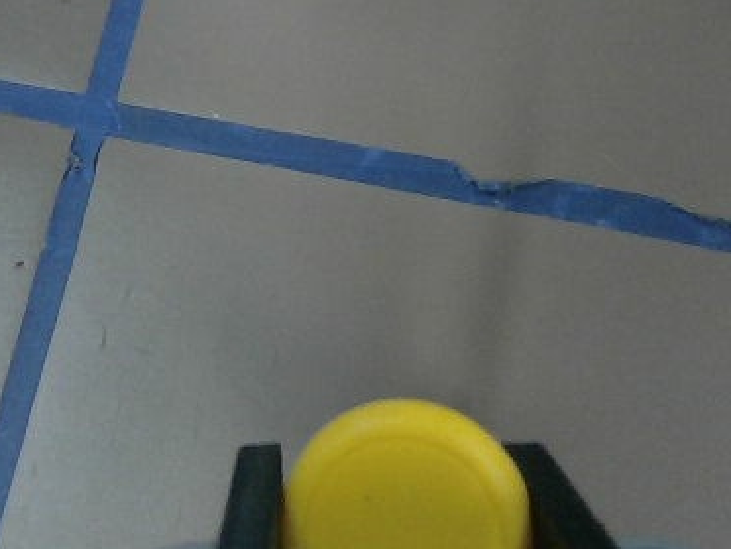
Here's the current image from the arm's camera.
Q: How far left/right must the TCP travel to sit in line with the yellow button? A rough figure will do. Tell me briefly.
A: For the yellow button: 1 mm right.
